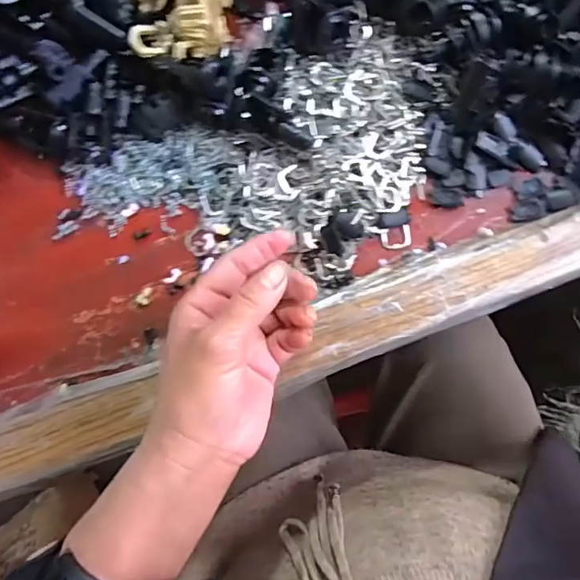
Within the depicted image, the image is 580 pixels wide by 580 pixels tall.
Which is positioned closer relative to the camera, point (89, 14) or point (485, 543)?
point (485, 543)

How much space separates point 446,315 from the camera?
12.35 inches

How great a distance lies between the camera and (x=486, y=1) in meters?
0.318

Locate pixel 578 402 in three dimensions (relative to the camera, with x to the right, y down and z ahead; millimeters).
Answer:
(284, 110, 466)

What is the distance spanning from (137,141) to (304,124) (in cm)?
11.6

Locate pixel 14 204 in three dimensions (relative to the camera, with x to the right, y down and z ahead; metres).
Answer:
(-0.191, -0.061, 0.365)

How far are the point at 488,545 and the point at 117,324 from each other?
27.2cm

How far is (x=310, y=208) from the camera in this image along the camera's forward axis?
1.101 feet

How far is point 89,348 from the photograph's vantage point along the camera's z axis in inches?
13.58

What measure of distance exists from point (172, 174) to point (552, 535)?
34.1 centimetres

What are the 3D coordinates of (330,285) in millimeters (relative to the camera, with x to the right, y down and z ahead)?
(28, -4, 334)

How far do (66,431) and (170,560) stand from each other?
4.67 inches

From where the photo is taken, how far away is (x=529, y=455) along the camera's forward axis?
0.383 meters

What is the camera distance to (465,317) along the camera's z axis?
318mm

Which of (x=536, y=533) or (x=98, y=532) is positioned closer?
(x=98, y=532)

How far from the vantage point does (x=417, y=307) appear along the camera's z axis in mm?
319

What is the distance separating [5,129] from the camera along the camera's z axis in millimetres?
356

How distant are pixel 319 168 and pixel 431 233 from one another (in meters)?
0.090

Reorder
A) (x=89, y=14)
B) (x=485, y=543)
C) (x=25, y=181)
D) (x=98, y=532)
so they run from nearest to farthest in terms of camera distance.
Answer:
1. (x=98, y=532)
2. (x=485, y=543)
3. (x=89, y=14)
4. (x=25, y=181)

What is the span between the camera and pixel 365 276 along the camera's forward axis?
13.06 inches

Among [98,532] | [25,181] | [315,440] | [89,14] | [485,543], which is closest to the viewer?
[98,532]

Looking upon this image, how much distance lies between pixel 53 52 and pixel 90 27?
0.030 metres

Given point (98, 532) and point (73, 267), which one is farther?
point (73, 267)
